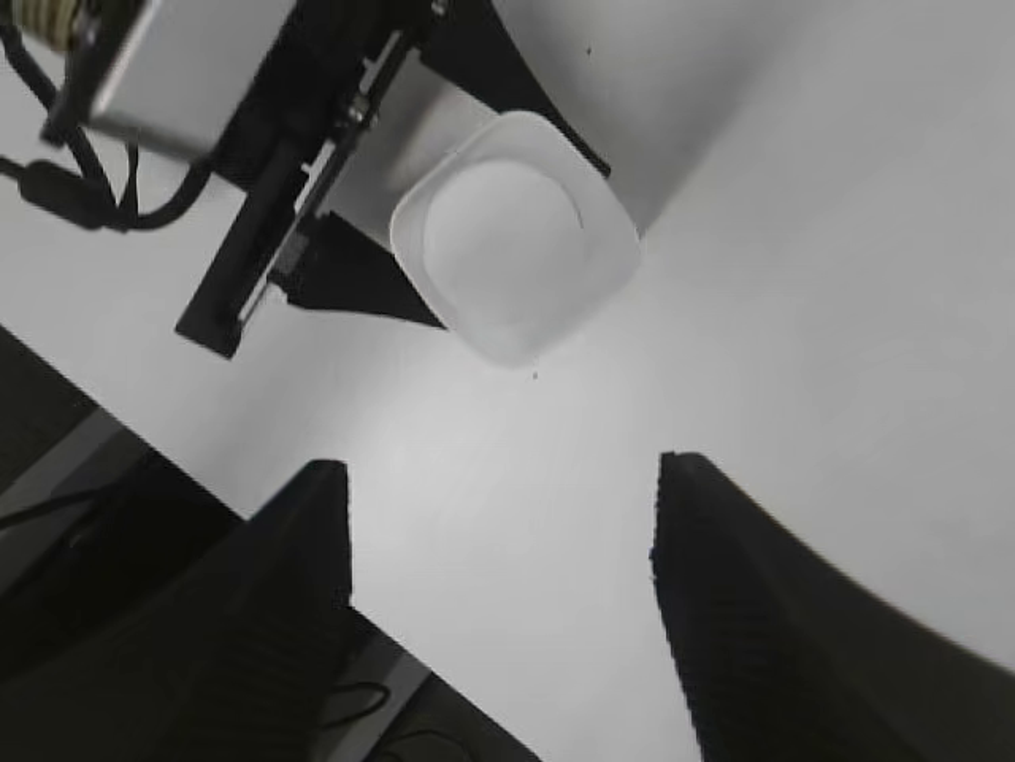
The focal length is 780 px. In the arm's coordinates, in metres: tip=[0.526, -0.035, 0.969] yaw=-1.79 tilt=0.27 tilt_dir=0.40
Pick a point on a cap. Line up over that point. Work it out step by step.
Cap: at (511, 223)
Where the gripper would land: (569, 320)
Offset right in the image ≈ -0.007 m
Offset up in the image ≈ 0.041 m
Image right, in the arm's axes = (cos(yaw), sin(yaw)) = (cos(-1.79), sin(-1.79)) = (-0.217, -0.976)
Image up, in the arm's axes = (-sin(yaw), cos(yaw)) = (0.976, -0.217)
Move = offset right * image right + offset up * image up = -0.007 * (-0.217, -0.976) + 0.041 * (0.976, -0.217) = (0.042, -0.002) m
New position = tip + move = (0.526, -0.035) + (0.042, -0.002) = (0.568, -0.037) m
Distance to move = sqrt(0.042^2 + (-0.002)^2) = 0.042 m
Lined up before moving (within 0.02 m)? 0.042 >= 0.02, so no
